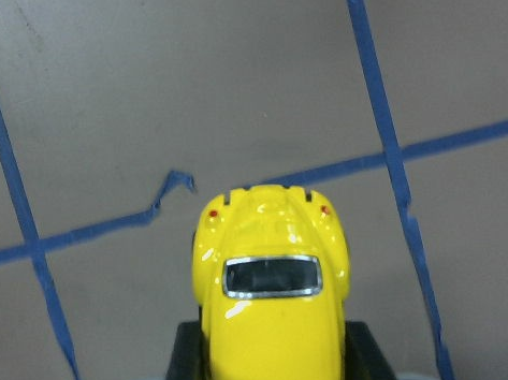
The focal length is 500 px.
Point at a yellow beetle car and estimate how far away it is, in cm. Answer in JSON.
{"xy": [270, 246], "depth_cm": 14.7}
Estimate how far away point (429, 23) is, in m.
0.30
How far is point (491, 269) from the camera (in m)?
0.31
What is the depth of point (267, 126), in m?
0.31
